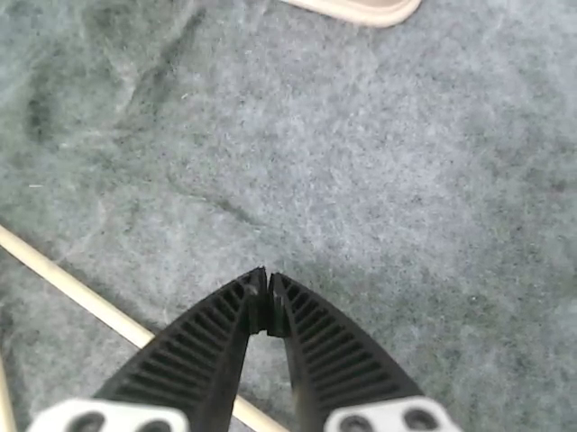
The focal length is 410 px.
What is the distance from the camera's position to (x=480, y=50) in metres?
0.16

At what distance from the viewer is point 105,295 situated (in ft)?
0.47

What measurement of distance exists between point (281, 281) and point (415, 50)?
105mm

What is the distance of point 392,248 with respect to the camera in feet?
0.47

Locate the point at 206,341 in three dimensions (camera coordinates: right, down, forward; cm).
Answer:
(-2.2, 3.0, 9.7)

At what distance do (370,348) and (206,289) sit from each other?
69 millimetres

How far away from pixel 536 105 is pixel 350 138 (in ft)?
0.23

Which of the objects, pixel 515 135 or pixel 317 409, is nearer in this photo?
pixel 317 409

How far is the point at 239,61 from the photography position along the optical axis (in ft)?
0.52

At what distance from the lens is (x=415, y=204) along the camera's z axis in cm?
14.8

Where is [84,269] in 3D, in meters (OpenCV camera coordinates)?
(-0.075, 0.019, 0.144)

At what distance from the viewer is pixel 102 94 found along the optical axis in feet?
0.51

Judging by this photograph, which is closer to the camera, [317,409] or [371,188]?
[317,409]

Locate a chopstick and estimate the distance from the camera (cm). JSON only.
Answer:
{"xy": [82, 292], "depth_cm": 14.0}

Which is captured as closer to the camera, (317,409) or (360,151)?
(317,409)

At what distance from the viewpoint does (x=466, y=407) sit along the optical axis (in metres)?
0.13

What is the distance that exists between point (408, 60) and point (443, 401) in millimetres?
124

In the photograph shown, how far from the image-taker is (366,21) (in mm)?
160
